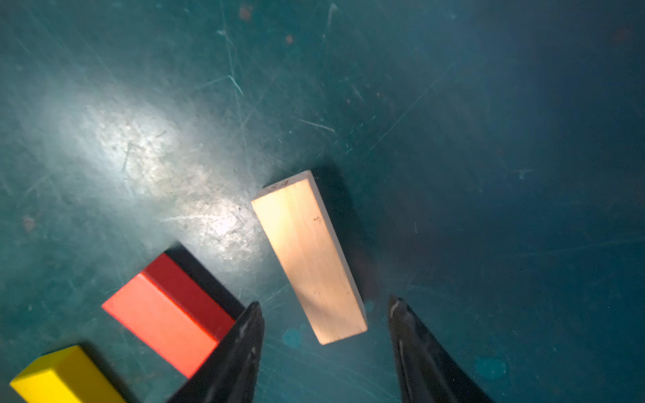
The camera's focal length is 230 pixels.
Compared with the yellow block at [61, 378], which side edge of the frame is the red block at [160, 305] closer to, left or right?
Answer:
right
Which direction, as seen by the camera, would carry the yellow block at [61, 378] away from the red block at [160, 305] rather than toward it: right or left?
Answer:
left
